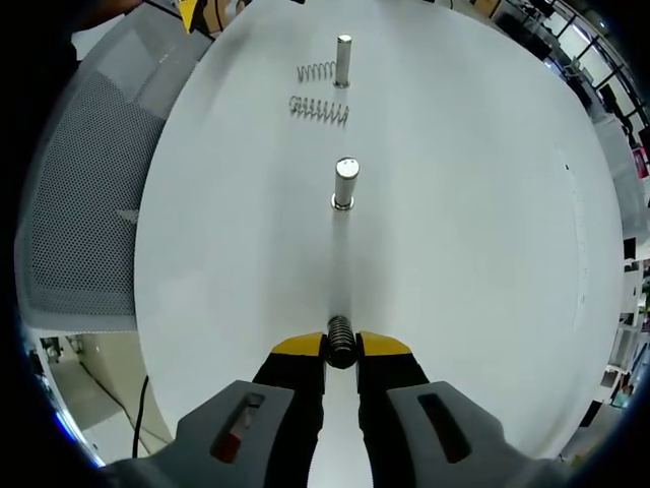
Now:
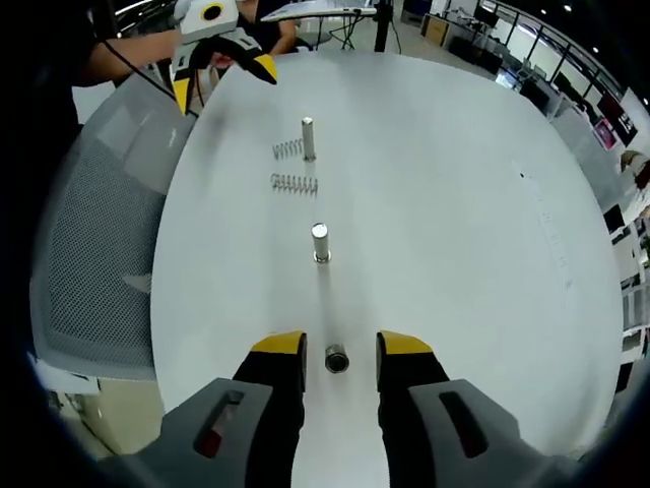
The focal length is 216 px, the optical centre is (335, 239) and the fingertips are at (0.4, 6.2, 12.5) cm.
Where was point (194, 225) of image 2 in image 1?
[191, 152]
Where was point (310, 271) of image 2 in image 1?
[325, 218]
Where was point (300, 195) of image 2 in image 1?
[324, 123]
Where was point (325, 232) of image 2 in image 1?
[355, 171]
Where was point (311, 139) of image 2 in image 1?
[346, 62]
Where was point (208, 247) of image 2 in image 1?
[204, 178]
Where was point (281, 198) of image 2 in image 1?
[301, 125]
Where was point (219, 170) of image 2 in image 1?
[231, 92]
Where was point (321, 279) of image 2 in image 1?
[337, 230]
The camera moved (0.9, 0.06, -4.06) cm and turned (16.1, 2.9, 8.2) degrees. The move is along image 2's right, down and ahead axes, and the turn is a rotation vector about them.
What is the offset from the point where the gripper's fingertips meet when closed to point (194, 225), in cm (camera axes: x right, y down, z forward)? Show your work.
Match in image 1: (191, 152)
Lens distortion: too large to triangulate
Estimated depth ≈ 21.4 cm
Right of the camera ≈ -16.5 cm
Down from the camera ≈ -1.7 cm
From the fingertips = (right, down, depth) - fingertips = (-16.5, -1.7, 21.4) - (0.4, 6.2, 12.5) = (-16.9, -7.9, 8.9) cm
If I closed now, would that point be between the fingertips? no
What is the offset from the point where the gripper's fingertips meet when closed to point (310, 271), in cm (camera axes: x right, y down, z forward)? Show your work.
Match in image 1: (325, 218)
Lens distortion: too large to triangulate
Estimated depth ≈ 19.9 cm
Right of the camera = (x - centre x) * depth / focal length = (310 - 335) * 19.9 / 216 = -2.3 cm
Down from the camera = (y - centre y) * depth / focal length = (271 - 239) * 19.9 / 216 = 2.9 cm
From the fingertips = (right, down, depth) - fingertips = (-2.3, 2.9, 19.9) - (0.4, 6.2, 12.5) = (-2.7, -3.3, 7.4) cm
If I closed now, would that point be between the fingertips? no
